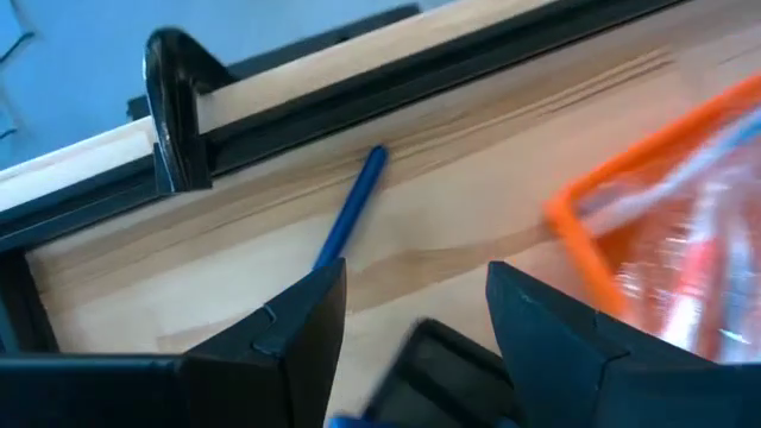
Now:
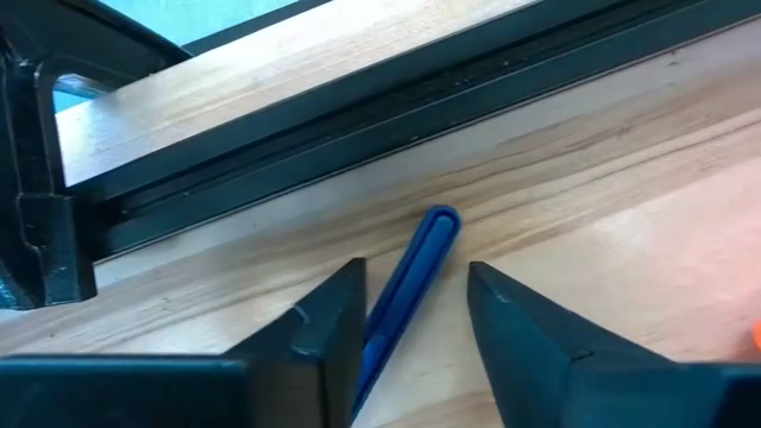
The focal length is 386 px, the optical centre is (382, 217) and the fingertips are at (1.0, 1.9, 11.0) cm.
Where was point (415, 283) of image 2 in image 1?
[362, 192]
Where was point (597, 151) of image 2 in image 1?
[459, 124]
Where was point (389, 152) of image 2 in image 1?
[356, 120]
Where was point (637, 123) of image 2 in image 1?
[478, 109]
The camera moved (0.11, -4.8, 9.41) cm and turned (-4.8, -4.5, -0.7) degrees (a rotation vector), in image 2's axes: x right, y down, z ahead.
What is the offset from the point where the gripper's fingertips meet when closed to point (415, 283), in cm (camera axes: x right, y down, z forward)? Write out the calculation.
Match in image 1: (362, 192)
Lens distortion: small
With the camera's turn undone = (362, 192) rotated by (4.8, 4.5, 0.7) degrees = (393, 159)
Disparity in y = 159 - 283 = -124 px
Pixels from centre = 159 - 217 = -58 px
Depth = (focal length * move down - pixels from centre * move ahead) / disparity = (386 * (-4.8) - (-58) * 9.41) / (-124) = (-1852.8 - (-545.78)) / (-124) = -1307.02 / (-124) = 10.5 cm
Right of the camera = (x - centre x) * depth / focal length = (415 - 382) * 10.5 / 386 = 0.9 cm
Down from the camera = (y - centre y) * depth / focal length = (283 - 217) * 10.5 / 386 = 1.8 cm
Offset = (right, down, depth) - fingertips = (0.9, 1.8, 10.5) - (1.0, 1.9, 11.0) = (-0.1, -0.1, -0.5) cm
Between the fingers? yes
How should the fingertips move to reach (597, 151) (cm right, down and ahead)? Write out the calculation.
Match in image 1: (459, 124)
Lens distortion: small
With the camera's turn undone = (459, 124) rotated by (4.8, 4.5, 0.7) degrees = (495, 88)
Disparity in x = 495 - 597 = -102 px
Pixels from centre = 495 - 382 = 113 px
Depth = (focal length * move right - pixels from centre * move ahead) / disparity = (386 * 0.11 - 113 * 9.41) / (-102) = (42.46 - 1063.33) / (-102) = -1020.87 / (-102) = 10.0 cm
Right of the camera = (x - centre x) * depth / focal length = (597 - 382) * 10.0 / 386 = 5.6 cm
Down from the camera = (y - centre y) * depth / focal length = (151 - 217) * 10.0 / 386 = -1.7 cm
Offset = (right, down, depth) - fingertips = (5.6, -1.7, 10.0) - (1.0, 1.9, 11.0) = (4.6, -3.6, -1.0) cm
Between the fingers? no
